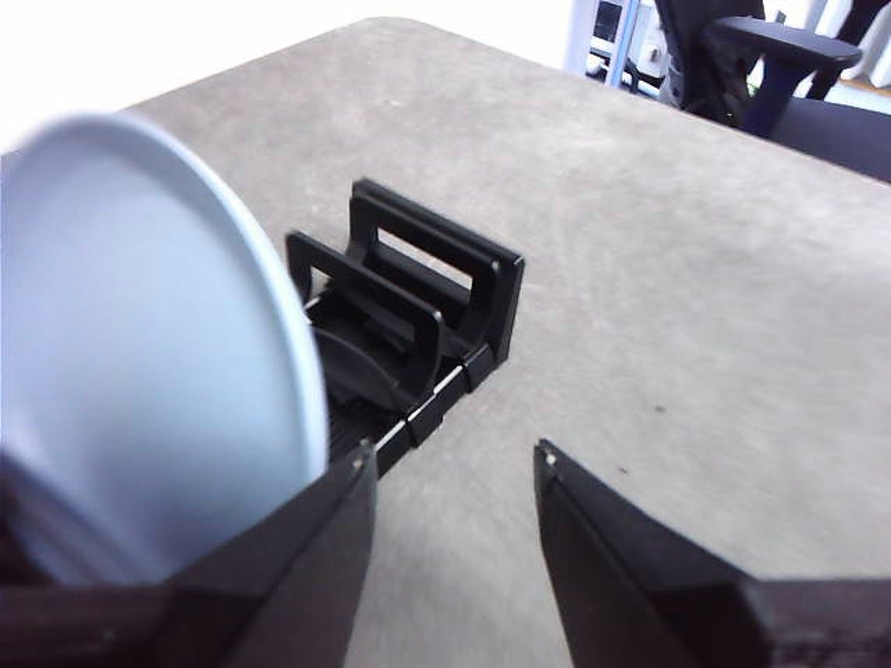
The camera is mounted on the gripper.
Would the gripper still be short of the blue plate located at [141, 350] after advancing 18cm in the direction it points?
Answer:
no
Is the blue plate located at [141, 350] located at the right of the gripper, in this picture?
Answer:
no
